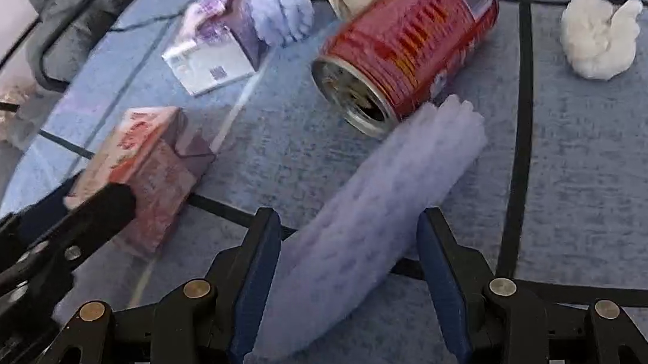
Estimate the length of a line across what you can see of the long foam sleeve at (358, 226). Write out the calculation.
Actual size ≈ 3.1 cm
Edge pixels: (330, 199), (395, 263)
Apparent size = √((395 - 330)² + (263 - 199)²) = 91 px
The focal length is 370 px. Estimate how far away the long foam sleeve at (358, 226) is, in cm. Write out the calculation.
Distance from the camera = focal length · actual size / apparent size = 370 · 3.1 / 91 = 12.6 cm
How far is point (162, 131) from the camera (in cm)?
15.8
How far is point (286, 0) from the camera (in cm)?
21.5
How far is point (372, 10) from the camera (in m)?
0.148
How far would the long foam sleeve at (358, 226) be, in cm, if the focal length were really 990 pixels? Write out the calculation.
Distance from the camera = focal length · actual size / apparent size = 990 · 3.1 / 91 = 33.7 cm
